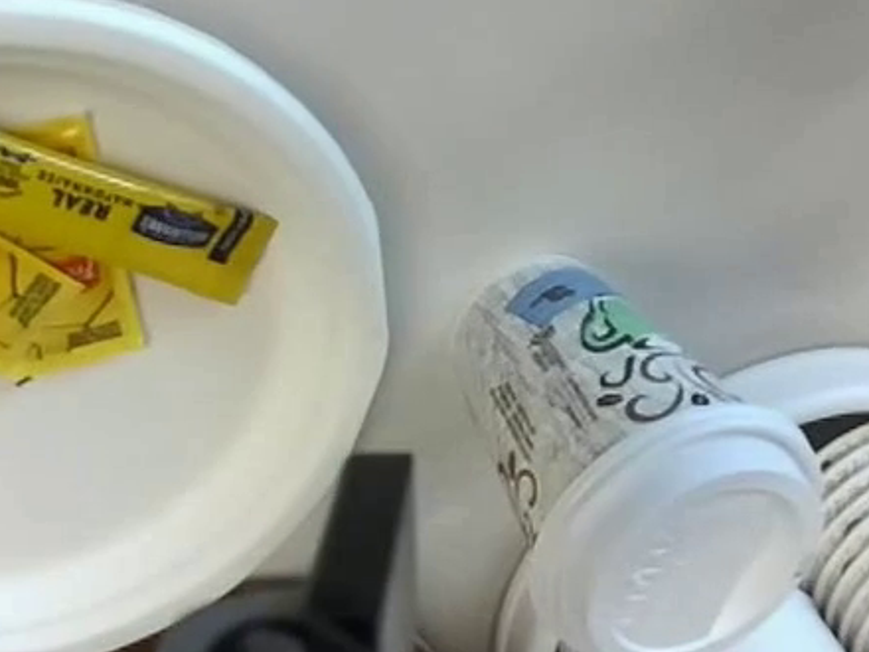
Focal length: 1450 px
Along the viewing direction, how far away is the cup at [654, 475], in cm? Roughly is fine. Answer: Roughly 39cm from the viewpoint.
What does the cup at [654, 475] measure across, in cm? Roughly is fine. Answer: Around 8cm, I'd say.
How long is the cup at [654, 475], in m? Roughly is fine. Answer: Roughly 0.12m at its longest.
